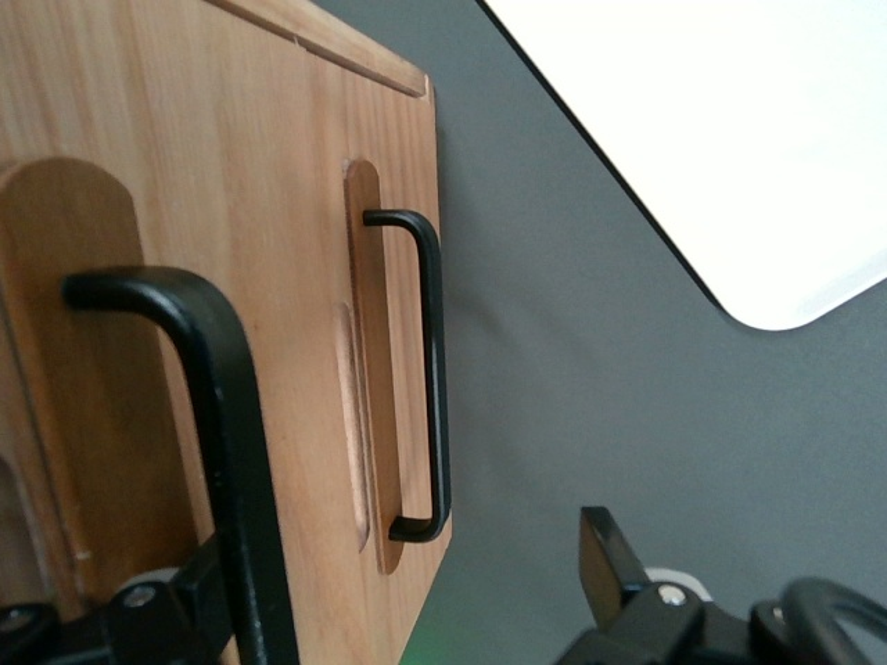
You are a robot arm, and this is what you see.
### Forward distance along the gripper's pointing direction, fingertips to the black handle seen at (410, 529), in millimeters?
120 millimeters.

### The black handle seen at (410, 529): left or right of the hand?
Left.

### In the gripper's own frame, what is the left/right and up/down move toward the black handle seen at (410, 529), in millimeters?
Left by 12 millimeters, then down by 67 millimeters.

